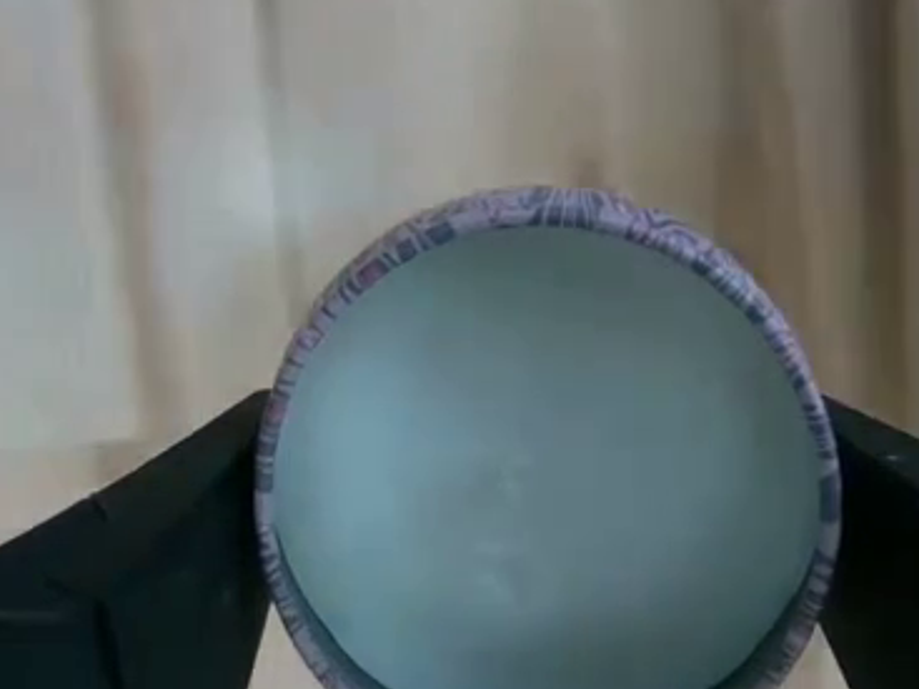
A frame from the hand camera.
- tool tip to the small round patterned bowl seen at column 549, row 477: 0.8 inches
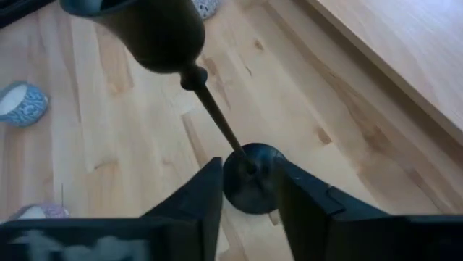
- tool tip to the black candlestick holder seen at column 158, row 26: 2.9 inches
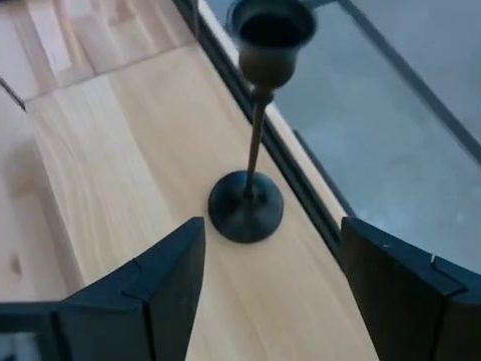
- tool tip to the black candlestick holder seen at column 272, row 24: 3.1 inches
